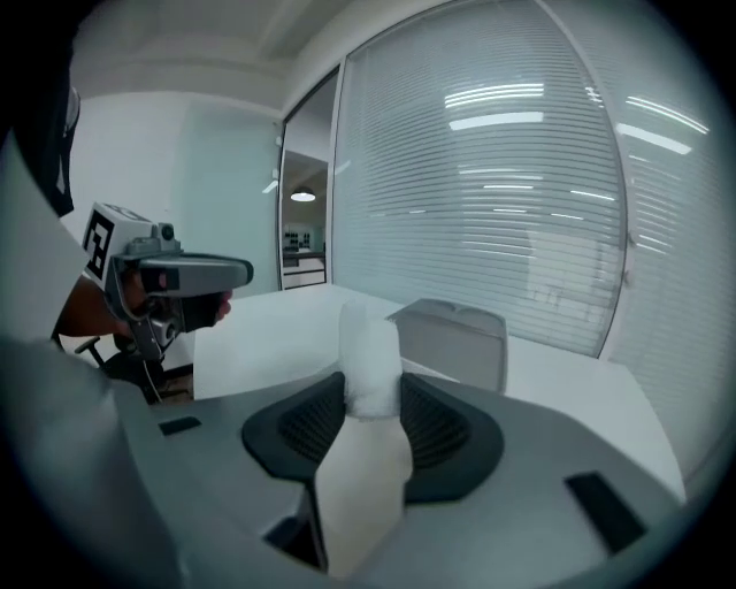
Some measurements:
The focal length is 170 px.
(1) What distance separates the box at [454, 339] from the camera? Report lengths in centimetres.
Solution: Around 23.6 centimetres
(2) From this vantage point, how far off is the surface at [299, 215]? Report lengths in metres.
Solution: Around 2.298 metres
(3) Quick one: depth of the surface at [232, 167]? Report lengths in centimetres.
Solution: Around 102.1 centimetres
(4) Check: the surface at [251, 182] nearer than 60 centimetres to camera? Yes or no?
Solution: No
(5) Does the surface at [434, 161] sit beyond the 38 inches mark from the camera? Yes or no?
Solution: No
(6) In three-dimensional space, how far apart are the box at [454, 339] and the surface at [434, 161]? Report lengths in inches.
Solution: Around 21.6 inches
